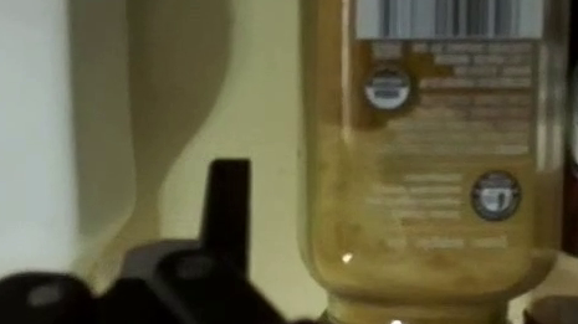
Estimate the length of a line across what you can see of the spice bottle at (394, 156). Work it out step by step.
Physical span ≈ 4.6 cm
Endpoints: (306, 158), (546, 153)
Span in pixels = √((546 − 306)² + (158 − 153)²) = 240 px
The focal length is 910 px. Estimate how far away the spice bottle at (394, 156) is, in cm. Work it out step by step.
Distance from the camera = focal length × physical span ÷ span in pixels = 910 × 4.6 ÷ 240 = 17.4 cm
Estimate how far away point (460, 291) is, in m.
0.174
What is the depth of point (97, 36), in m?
0.196
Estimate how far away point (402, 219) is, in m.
0.172
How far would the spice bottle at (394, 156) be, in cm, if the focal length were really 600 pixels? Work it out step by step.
Distance from the camera = focal length × physical span ÷ span in pixels = 600 × 4.6 ÷ 240 = 11.5 cm
